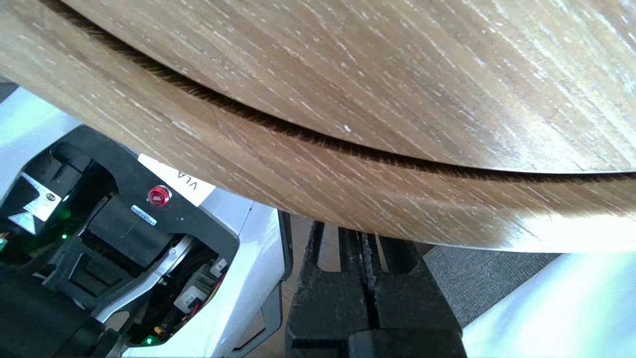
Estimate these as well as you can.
Question: Tell me the distance between the camera and point column 29, row 302. Round it.
Answer: It's about 32 centimetres away.

Question: How far into the scene is point column 131, row 196, counting from the camera? Round it.
Answer: 48 centimetres or so.

Question: Point column 569, row 269 vs point column 618, row 298: is the first one nearer the camera? Return a boolean.
Answer: False

Question: Say the depth of point column 579, row 295. Round it.
Answer: The camera is 36 centimetres from point column 579, row 295.

Question: What is the distance between the camera and point column 500, row 342? Round it.
Answer: Its depth is about 41 centimetres.

Question: Would you say point column 547, row 320 sits under 20 centimetres away from the camera? Return a boolean.
Answer: False

Question: What is the distance between point column 569, row 269 and point column 500, row 342, measured point to point? Round it.
Answer: Straight line: 13 centimetres.

